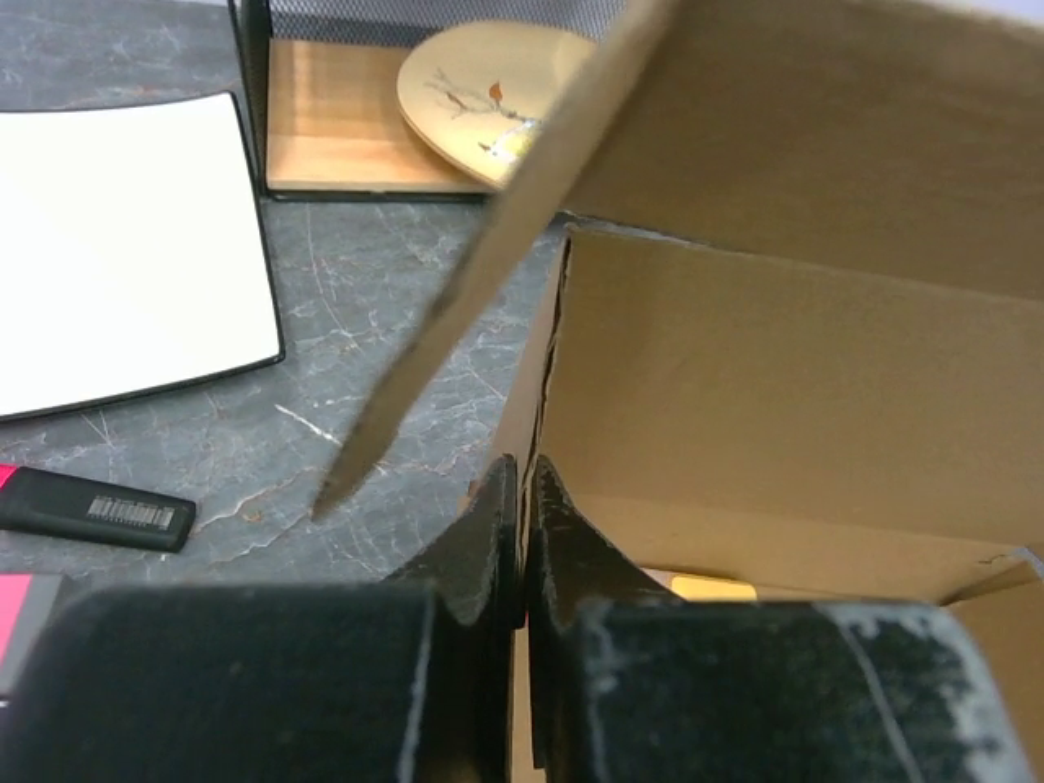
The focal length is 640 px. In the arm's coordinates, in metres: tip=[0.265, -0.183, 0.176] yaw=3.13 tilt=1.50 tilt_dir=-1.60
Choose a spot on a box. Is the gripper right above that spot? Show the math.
Box: pixel (780, 376)
Spot straight below the gripper: (447, 646)
Error right in the image: about 0.073 m
Error up in the image: about 0.038 m
Image right, in the arm's axes = (cos(yaw), sin(yaw)) = (cos(3.13), sin(3.13)) = (-1.000, 0.012)
Image up, in the arm's axes = (-sin(yaw), cos(yaw)) = (-0.012, -1.000)
Move = error right * image right + error up * image up = 0.073 * (-1.000, 0.012) + 0.038 * (-0.012, -1.000) = (-0.073, -0.037) m
Goal = tip + move = (0.265, -0.183) + (-0.073, -0.037) = (0.192, -0.220) m
Distance to move = sqrt((-0.073)^2 + (-0.037)^2) = 0.082 m
Lined up (within 0.02 m)? 0.082 >= 0.02, so no
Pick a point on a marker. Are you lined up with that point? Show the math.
Marker: pixel (41, 501)
Spot straight below the gripper: (447, 646)
Error right in the image: about -0.176 m
Error up in the image: about 0.045 m
Image right, in the arm's axes = (cos(yaw), sin(yaw)) = (cos(3.13), sin(3.13)) = (-1.000, 0.012)
Image up, in the arm's axes = (-sin(yaw), cos(yaw)) = (-0.012, -1.000)
Move = error right * image right + error up * image up = -0.176 * (-1.000, 0.012) + 0.045 * (-0.012, -1.000) = (0.175, -0.047) m
Goal = tip + move = (0.265, -0.183) + (0.175, -0.047) = (0.440, -0.230) m
Distance to move = sqrt(0.175^2 + (-0.047)^2) = 0.181 m
Lined up (within 0.02 m)? 0.181 >= 0.02, so no
